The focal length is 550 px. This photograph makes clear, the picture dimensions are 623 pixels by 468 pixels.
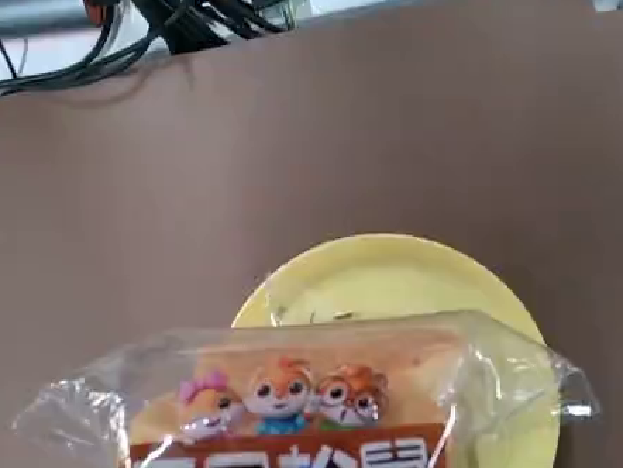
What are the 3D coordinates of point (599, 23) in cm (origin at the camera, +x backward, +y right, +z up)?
(-34.6, 18.4, 13.5)

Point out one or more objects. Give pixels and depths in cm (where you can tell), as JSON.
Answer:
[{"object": "bread pack", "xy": [291, 458], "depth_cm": 9.2}, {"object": "yellow plate", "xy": [502, 324]}]

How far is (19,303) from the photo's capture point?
34.2 centimetres

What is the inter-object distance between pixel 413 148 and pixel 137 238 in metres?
0.180

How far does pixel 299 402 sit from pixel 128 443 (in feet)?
0.101

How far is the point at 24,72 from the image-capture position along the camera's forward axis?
386mm

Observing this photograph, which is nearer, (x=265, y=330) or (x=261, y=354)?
(x=261, y=354)

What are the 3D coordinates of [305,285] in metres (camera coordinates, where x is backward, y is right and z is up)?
(-0.319, -0.003, -0.030)

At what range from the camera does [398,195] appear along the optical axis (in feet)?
1.094

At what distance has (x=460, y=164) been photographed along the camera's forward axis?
334mm

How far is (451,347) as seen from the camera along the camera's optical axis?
0.740ft

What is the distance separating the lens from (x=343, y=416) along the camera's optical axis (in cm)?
9.5

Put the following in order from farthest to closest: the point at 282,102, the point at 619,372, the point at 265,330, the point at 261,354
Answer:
1. the point at 282,102
2. the point at 619,372
3. the point at 265,330
4. the point at 261,354

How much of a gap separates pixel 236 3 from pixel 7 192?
7.66 inches

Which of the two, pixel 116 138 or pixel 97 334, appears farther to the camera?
pixel 116 138

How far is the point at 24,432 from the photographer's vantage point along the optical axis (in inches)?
12.73

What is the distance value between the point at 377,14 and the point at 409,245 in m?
0.160

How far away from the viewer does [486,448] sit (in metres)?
0.288
